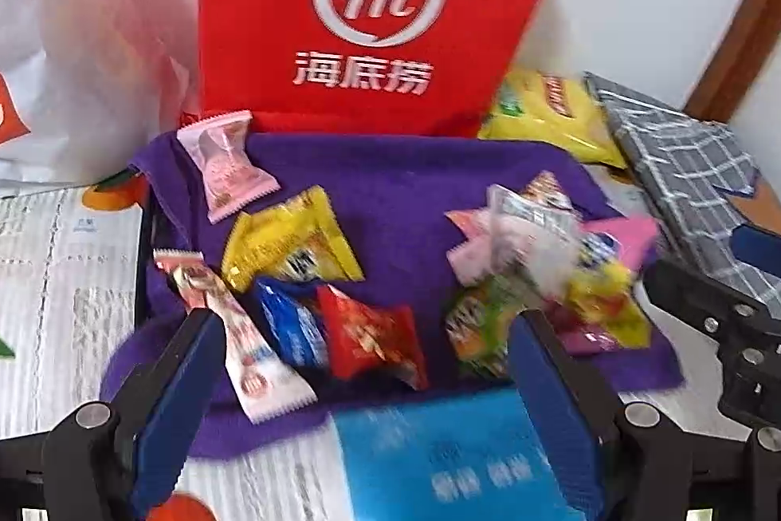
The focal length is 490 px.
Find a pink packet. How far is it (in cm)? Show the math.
Location: (227, 163)
Endpoints: (211, 118), (245, 206)
Size in pixels = sqrt((245 - 211)**2 + (206 - 118)**2) = 94 px
Physical size ~ 6.5 cm
Depth = focal length * physical size / size in pixels = 490 * 6.5 / 94 = 33.9 cm
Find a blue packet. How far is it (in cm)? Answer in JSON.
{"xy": [449, 482], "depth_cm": 18.6}
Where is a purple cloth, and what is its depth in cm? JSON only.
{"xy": [401, 186], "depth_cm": 38.4}
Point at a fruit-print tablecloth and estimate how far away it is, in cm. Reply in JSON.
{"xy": [1, 274], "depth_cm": 25.9}
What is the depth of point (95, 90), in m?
0.268
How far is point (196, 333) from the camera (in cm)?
10.1
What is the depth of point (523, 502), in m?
0.185
